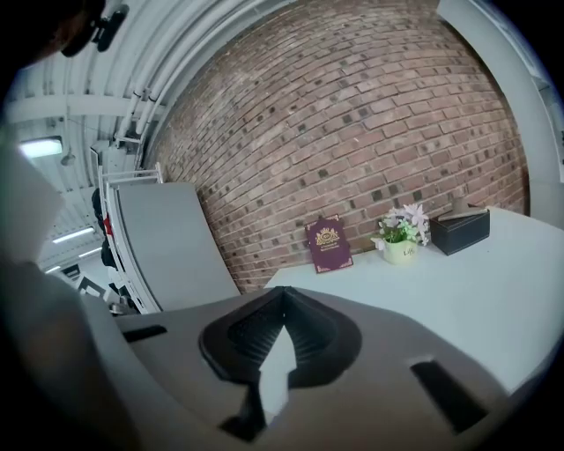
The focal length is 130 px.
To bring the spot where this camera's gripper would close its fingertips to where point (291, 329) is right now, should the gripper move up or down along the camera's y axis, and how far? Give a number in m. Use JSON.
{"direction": "down", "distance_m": 0.036}

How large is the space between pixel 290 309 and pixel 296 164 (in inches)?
23.78

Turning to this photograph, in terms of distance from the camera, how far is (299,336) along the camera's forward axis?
0.264 ft

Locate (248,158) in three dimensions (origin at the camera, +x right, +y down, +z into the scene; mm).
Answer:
(-194, -341, 683)

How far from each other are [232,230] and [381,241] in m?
0.815

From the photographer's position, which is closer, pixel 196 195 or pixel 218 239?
pixel 196 195

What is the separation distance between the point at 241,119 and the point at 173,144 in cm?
89.5

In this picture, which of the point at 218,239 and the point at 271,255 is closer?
the point at 271,255

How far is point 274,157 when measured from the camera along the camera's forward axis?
62.5 centimetres

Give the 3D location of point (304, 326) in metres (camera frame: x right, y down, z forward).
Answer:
(0.014, 0.072, 0.076)

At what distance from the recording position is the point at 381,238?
0.386m

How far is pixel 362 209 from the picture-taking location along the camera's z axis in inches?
20.59

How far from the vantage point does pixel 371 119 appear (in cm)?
41.4

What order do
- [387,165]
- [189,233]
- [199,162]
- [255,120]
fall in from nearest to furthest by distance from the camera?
[387,165] < [255,120] < [189,233] < [199,162]

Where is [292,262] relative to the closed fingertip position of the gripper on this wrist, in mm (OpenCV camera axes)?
(57, 179, 617)

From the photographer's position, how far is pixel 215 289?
2.423 feet

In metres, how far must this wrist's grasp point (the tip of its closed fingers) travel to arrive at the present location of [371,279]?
0.422

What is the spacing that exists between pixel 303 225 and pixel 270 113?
604 millimetres

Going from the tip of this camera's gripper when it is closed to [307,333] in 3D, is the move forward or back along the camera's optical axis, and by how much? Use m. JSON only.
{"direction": "back", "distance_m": 0.034}

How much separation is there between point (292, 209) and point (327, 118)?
17.85 inches

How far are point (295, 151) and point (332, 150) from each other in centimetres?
16.9

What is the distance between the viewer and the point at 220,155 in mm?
754

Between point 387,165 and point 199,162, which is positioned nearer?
point 387,165

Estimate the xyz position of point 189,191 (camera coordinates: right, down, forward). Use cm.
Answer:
(-63.3, -19.5, 77.5)

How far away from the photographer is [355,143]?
1.540ft

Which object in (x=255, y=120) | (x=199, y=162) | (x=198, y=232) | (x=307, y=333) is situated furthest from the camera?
(x=199, y=162)

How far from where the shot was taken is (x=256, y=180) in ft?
2.280
